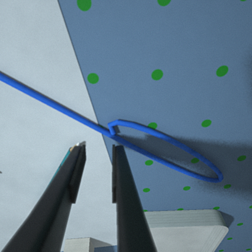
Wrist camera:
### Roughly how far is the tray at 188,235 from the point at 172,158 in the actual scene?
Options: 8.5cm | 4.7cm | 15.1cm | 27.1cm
15.1cm

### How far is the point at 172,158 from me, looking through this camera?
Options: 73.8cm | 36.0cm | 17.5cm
17.5cm

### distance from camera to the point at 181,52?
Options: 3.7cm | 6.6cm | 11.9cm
11.9cm

